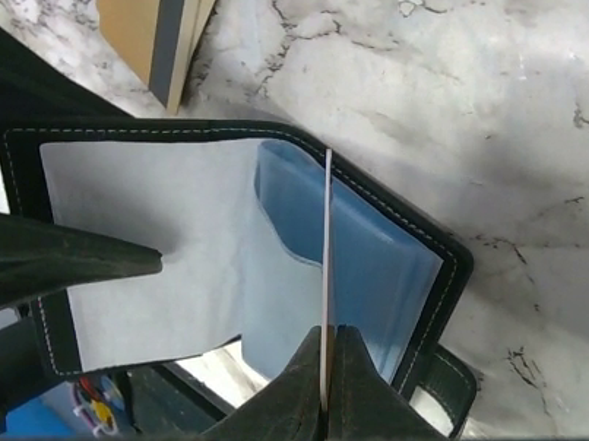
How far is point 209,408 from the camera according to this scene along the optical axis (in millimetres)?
355

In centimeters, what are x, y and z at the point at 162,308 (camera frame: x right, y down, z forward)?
(-4.7, 3.2, 21.2)

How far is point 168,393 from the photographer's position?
38.5 centimetres

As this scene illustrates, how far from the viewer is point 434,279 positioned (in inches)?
6.18

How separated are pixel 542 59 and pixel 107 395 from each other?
16.59 inches

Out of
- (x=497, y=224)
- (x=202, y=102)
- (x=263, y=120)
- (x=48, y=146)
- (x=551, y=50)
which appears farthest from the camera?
(x=202, y=102)

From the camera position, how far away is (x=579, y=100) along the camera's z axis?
11.8 centimetres

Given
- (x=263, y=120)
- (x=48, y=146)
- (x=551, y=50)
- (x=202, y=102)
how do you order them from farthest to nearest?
(x=202, y=102) → (x=263, y=120) → (x=48, y=146) → (x=551, y=50)

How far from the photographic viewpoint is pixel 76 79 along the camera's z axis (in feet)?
0.969

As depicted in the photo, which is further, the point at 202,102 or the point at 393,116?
the point at 202,102

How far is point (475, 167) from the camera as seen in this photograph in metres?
0.144

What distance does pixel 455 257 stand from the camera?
0.153 metres

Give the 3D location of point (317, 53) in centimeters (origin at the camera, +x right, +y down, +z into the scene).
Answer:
(0.7, -4.8, 17.1)

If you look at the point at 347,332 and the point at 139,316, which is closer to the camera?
the point at 347,332

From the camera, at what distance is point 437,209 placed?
15.8 cm

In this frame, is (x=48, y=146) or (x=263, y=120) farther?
(x=263, y=120)

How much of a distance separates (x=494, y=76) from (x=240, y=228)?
0.338 feet

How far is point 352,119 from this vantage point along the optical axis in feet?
0.557

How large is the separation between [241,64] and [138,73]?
6.2cm

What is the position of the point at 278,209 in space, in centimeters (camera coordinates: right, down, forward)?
(-0.5, -0.3, 18.7)

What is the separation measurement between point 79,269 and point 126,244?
15 millimetres

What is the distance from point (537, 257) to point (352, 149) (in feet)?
0.208
